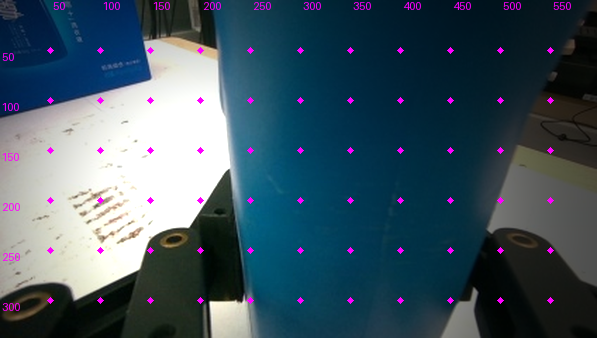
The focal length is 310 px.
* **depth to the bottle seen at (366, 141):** 43 mm
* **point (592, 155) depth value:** 1590 mm
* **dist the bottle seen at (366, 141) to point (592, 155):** 2175 mm
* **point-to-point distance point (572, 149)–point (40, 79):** 2187 mm
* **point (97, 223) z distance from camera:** 201 mm
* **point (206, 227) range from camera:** 80 mm
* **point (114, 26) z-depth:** 364 mm
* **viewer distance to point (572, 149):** 1634 mm
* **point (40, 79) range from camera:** 331 mm
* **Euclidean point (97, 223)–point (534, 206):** 311 mm
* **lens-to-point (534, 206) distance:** 228 mm
